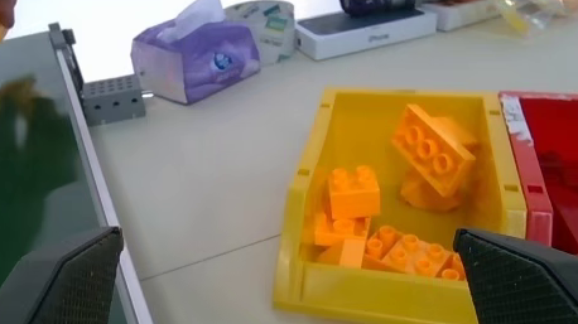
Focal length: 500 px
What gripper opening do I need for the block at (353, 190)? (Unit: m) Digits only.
0.031
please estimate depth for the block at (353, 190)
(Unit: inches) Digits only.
12.5
